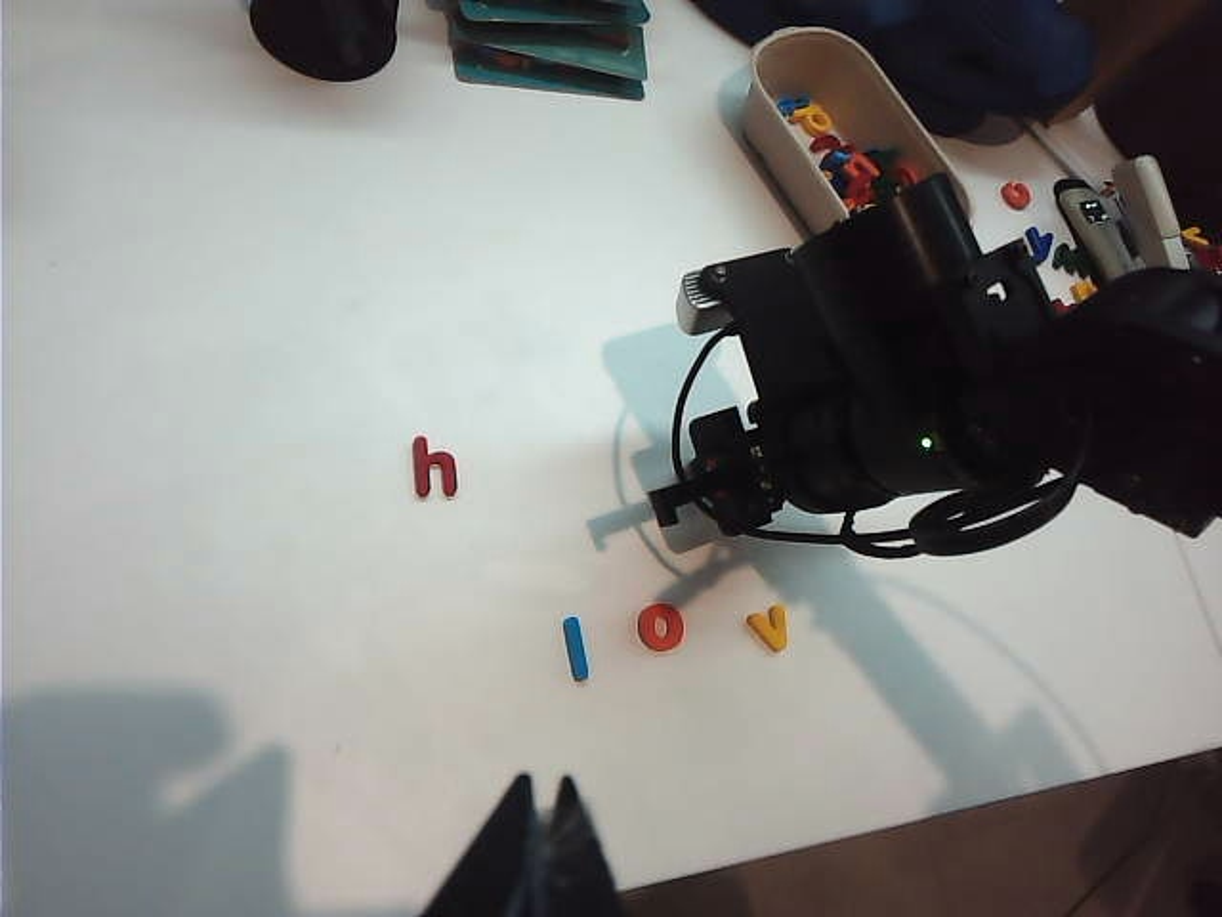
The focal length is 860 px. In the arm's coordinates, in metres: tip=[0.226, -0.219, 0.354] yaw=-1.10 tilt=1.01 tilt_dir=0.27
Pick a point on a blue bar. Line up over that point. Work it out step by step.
Blue bar: at (575, 644)
Spot straight below the gripper: (357, 875)
Error right in the picture ~ 0.089 m
Error up in the picture ~ 0.107 m
Picture right, in the arm's axes = (cos(yaw), sin(yaw)) = (cos(-1.10), sin(-1.10)) = (0.454, -0.891)
Picture up, in the arm's axes = (-sin(yaw), cos(yaw)) = (0.891, 0.454)
Move = error right * picture right + error up * picture up = 0.089 * (0.454, -0.891) + 0.107 * (0.891, 0.454) = (0.136, -0.031) m
New position = tip + move = (0.226, -0.219) + (0.136, -0.031) = (0.362, -0.250) m
Length of the move = sqrt(0.136**2 + (-0.031)**2) = 0.139 m
Lined up before moving (within 0.02 m)? 0.139 >= 0.02, so no
